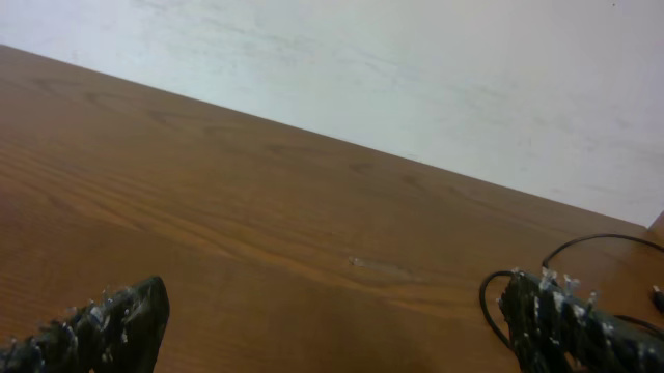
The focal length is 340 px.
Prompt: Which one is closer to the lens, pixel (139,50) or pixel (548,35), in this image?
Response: Pixel (548,35).

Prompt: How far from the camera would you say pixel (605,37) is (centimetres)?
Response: 48.7 centimetres.

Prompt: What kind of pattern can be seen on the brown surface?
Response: It has a wood grain pattern with darker and lighter streaks.

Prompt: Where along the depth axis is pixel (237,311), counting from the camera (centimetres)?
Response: 27.6 centimetres.

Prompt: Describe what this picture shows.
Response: A mostly bare brown tabletop stands against a pale wall, with a black cable at the right and two dark, rough-textured gripper fingers at the bottom corners.

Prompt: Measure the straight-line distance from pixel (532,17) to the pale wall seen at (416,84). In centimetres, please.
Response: 18.5 centimetres.

